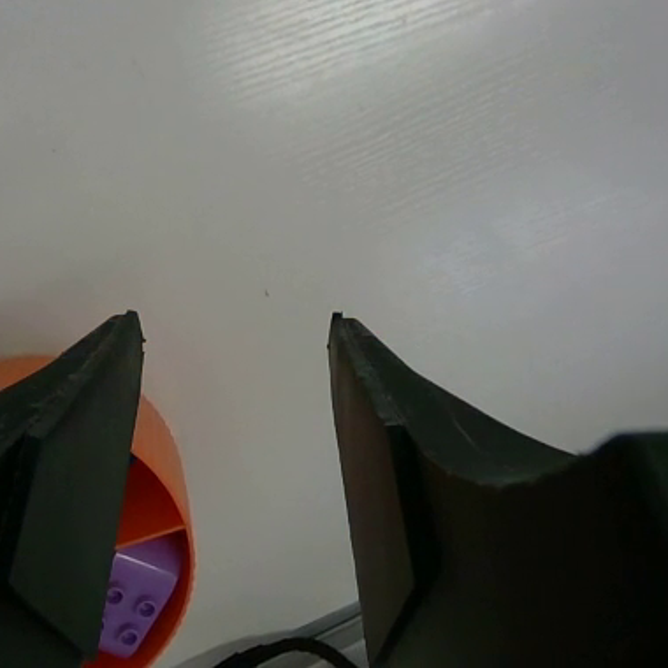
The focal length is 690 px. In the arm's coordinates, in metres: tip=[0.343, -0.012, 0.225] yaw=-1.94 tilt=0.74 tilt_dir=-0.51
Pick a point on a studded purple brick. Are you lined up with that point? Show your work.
Studded purple brick: pixel (145, 570)
Where the gripper would land if lowered vertically: (194, 224)
Error right in the picture ≈ -0.028 m
Error up in the picture ≈ -0.141 m
Picture right, in the arm's axes = (cos(yaw), sin(yaw)) = (cos(-1.94), sin(-1.94)) = (-0.361, -0.933)
Picture up, in the arm's axes = (-sin(yaw), cos(yaw)) = (0.933, -0.361)
Move = error right × picture right + error up × picture up = -0.028 × (-0.361, -0.933) + (-0.141) × (0.933, -0.361) = (-0.121, 0.077) m
Goal = tip + move = (0.343, -0.012) + (-0.121, 0.077) = (0.222, 0.065) m
Length of the move = √((-0.121)² + 0.077²) = 0.143 m
Lined up (within 0.02 m)? 0.143 ≥ 0.02, so no
